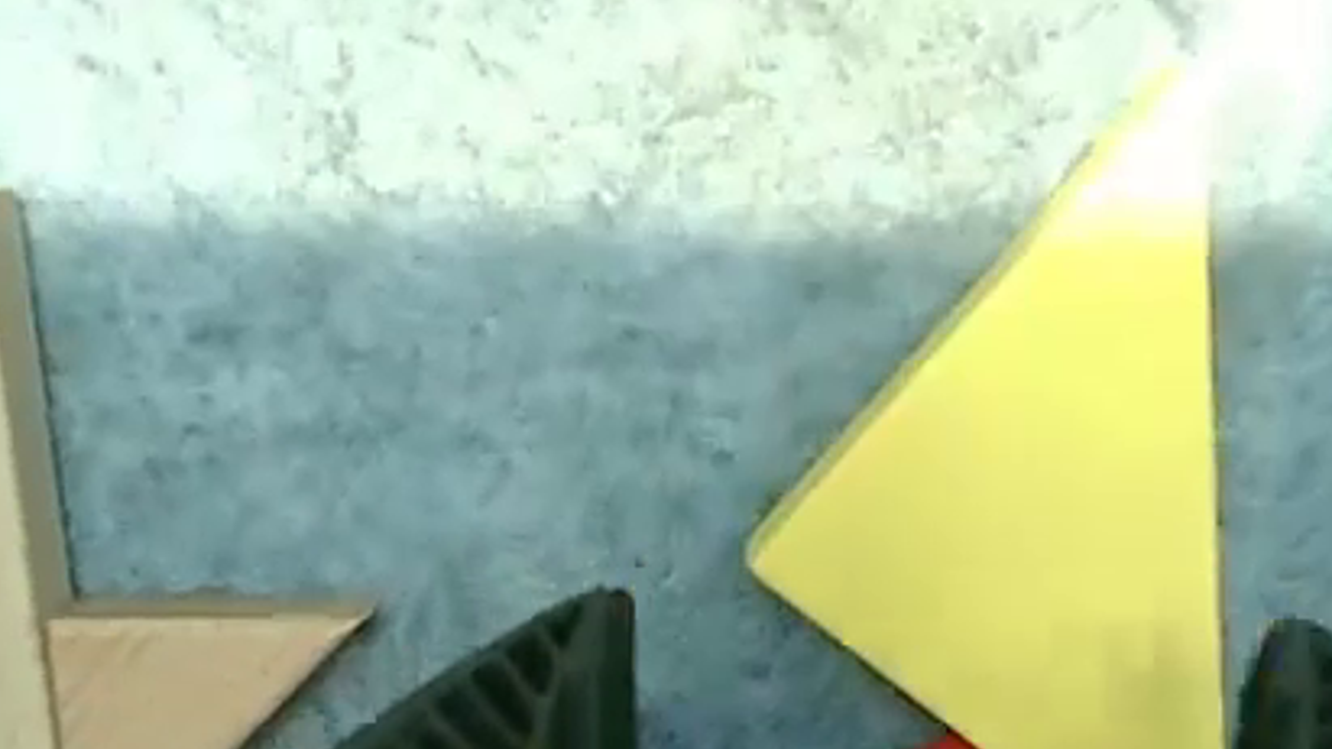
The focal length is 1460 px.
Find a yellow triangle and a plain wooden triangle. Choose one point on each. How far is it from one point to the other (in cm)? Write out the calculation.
Yellow triangle: at (999, 536), depth: about 15.2 cm
Plain wooden triangle: at (163, 685), depth: about 15.7 cm
Difference in the image plane: about 9.0 cm
Depth difference = 15.7 - 15.2 = 0.5 cm
Total distance = sqrt(difference in the image plane^2 + depth difference^2) = sqrt(9.0^2 + 0.5^2) = 9.0 cm
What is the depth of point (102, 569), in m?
0.164
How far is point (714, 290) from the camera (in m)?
0.154
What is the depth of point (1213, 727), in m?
0.157
